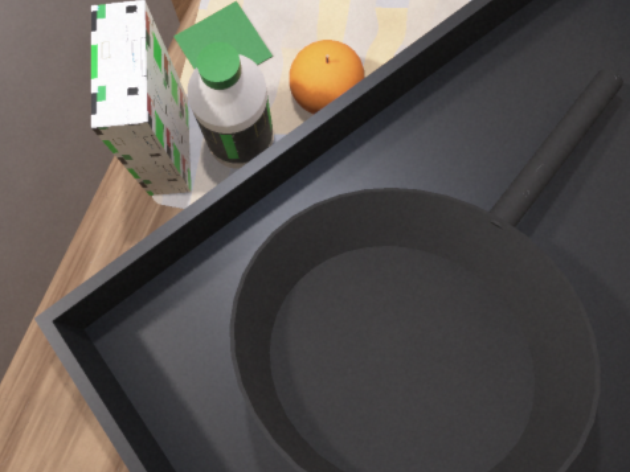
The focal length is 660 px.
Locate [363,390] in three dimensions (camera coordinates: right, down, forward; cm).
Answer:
(3.2, 10.7, 46.9)

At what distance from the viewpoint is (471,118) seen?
58.7 centimetres

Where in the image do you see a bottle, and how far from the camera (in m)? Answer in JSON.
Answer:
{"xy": [230, 105], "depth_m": 0.470}

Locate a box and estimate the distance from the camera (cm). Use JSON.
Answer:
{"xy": [139, 98], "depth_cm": 42.1}

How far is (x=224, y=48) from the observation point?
449 mm

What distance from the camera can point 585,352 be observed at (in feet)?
1.497

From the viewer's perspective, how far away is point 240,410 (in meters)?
0.532

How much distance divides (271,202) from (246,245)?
43 mm

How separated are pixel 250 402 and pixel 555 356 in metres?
0.213

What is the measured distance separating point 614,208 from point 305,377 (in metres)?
0.296

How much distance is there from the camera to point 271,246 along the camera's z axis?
487 millimetres

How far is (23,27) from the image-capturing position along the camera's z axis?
0.854 m

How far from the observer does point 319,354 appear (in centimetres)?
48.2

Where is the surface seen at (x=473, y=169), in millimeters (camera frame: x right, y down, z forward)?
(132, -56, 577)

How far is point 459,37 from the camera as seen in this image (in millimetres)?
560
